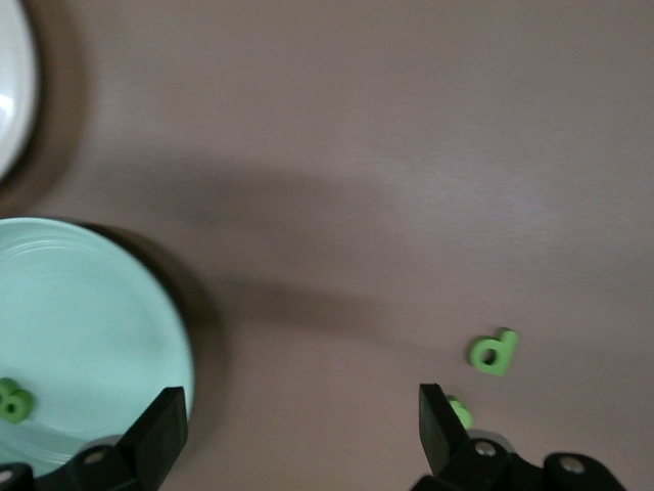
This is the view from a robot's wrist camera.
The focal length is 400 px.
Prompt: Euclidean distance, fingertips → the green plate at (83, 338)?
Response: Right now, the green plate at (83, 338) is 194 millimeters from the gripper tips.

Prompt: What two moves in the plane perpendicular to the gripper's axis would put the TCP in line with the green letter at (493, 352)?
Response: To line the gripper up with the green letter at (493, 352) in its own frame, it should move 123 millimeters right and 24 millimeters down.

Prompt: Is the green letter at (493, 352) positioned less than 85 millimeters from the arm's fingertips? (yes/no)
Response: no

